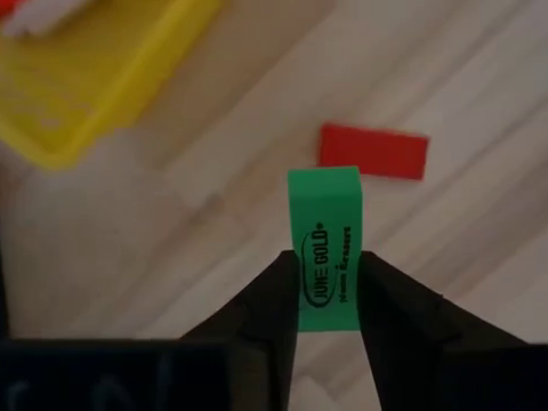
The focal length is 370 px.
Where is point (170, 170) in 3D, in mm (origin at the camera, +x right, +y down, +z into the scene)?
(-46, -15, 168)

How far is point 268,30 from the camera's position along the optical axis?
0.519 ft

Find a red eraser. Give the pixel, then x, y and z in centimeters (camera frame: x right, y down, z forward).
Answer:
(372, 151), at (4.4, -2.4, 16.0)

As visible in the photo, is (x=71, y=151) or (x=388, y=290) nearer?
(x=388, y=290)

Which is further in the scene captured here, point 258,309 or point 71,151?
point 71,151

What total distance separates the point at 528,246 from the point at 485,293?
31 millimetres

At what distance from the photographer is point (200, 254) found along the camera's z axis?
6.85 inches

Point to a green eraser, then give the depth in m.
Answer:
(324,257), 0.097 m

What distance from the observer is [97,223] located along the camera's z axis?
17.2cm

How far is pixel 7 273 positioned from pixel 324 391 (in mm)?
161

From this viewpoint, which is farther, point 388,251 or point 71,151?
point 388,251

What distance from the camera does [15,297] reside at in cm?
17.7

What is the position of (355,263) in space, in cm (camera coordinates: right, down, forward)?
(2.2, 1.5, 9.7)

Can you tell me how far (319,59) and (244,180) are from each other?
6.2 centimetres

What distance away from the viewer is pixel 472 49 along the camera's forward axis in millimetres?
159

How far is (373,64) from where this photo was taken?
0.525ft

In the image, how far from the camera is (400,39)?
15.8cm

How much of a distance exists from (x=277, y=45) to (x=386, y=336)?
12.8 cm

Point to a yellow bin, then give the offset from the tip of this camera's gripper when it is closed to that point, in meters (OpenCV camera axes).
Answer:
(80,79), offset (-0.096, -0.071, 0.046)

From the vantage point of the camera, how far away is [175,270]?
0.575ft
